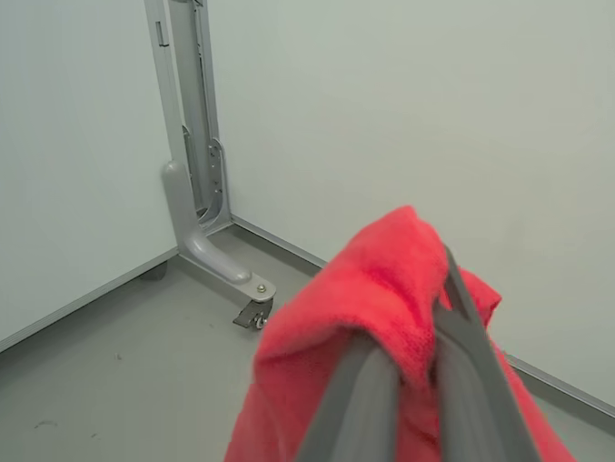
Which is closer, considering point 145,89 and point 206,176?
point 145,89

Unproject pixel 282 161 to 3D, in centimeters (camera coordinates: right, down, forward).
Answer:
(-4.2, -12.2, 80.8)

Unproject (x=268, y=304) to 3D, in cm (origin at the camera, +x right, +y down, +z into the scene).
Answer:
(-6.4, 12.8, 81.4)

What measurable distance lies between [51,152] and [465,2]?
558 millimetres

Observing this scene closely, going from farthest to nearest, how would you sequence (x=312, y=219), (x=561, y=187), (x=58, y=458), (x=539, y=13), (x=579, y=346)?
(x=312, y=219) → (x=58, y=458) → (x=579, y=346) → (x=561, y=187) → (x=539, y=13)

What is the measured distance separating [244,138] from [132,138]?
0.191m

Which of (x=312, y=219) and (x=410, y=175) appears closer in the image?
(x=410, y=175)

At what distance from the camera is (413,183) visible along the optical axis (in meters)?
0.645

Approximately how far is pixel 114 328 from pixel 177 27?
1.687ft

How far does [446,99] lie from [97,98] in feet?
1.537

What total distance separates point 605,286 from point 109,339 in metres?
0.778

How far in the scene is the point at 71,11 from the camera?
0.586 m

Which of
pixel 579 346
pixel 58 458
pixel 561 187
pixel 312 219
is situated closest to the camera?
pixel 561 187

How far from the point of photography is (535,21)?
44.2 centimetres

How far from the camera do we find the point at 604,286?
1.696ft

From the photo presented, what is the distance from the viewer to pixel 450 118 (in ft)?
1.840

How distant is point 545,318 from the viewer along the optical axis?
1.957ft

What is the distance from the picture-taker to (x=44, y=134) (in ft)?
2.059

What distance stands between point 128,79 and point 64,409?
0.481m

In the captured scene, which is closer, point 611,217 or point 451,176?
point 611,217

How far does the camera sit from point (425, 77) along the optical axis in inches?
21.97

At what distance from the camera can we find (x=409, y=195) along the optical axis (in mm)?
659

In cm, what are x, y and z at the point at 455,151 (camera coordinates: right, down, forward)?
(19.9, -10.7, 57.6)
